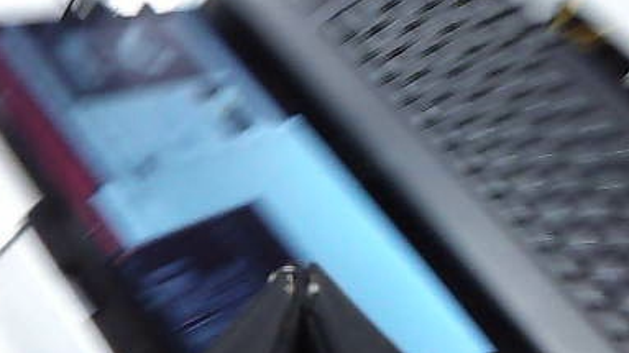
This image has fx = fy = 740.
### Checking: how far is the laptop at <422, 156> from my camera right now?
Approximately 15.3 inches.

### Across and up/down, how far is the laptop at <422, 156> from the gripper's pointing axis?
Right 2.4 inches, then down 2.9 inches.

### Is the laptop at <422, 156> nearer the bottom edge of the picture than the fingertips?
No.

